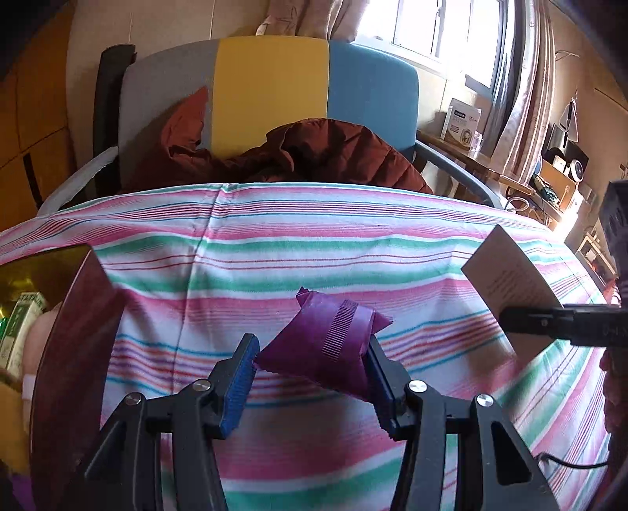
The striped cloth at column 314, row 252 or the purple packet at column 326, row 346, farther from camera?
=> the striped cloth
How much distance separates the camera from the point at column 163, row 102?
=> 54.2 centimetres
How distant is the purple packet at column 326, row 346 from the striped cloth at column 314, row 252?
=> 11.5 centimetres
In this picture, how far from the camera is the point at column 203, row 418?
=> 6.3 centimetres
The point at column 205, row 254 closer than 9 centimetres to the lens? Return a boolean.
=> false
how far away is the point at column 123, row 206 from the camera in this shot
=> 23.8 centimetres
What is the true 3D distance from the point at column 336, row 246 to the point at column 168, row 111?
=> 79.4 centimetres
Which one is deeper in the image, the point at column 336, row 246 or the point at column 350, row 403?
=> the point at column 336, row 246
